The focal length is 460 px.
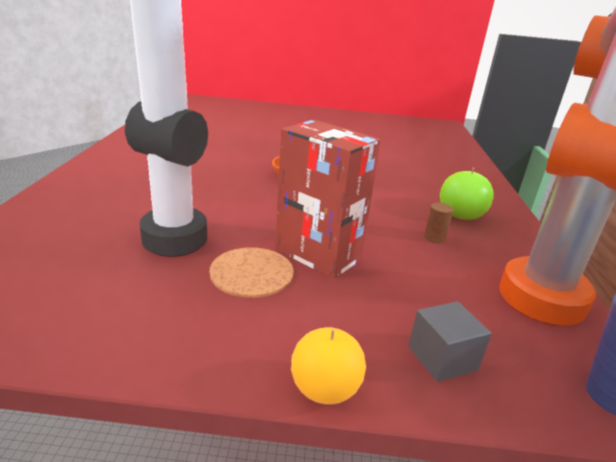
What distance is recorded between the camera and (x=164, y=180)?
1.766 ft

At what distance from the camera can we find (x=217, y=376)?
0.412m

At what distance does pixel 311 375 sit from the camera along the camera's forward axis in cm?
36.8

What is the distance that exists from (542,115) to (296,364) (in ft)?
6.855

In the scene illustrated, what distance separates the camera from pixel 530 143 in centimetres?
212.7

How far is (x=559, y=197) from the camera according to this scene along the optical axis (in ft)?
1.587

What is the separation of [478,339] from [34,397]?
391mm

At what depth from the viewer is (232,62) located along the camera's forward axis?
4.113 ft

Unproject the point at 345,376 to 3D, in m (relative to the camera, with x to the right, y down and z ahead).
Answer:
(0.030, 0.117, 0.366)

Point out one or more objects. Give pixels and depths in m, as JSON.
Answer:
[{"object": "box", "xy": [324, 194], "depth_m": 0.522}, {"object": "block", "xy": [449, 341], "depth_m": 0.405}, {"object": "coaster", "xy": [251, 272], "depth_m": 0.551}, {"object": "cylinder", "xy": [438, 222], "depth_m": 0.643}]

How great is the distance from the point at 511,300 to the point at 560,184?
0.144 metres

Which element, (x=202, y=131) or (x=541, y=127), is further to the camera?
(x=541, y=127)

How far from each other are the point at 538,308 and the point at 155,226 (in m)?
0.459

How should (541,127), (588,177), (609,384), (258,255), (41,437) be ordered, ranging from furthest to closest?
(541,127) → (41,437) → (258,255) → (588,177) → (609,384)

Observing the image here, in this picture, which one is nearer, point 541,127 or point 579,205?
point 579,205

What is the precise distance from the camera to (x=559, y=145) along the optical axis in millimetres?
452

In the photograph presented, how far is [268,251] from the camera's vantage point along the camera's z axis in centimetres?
59.6

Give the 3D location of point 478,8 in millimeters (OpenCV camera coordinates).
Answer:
(428, -558, 1145)
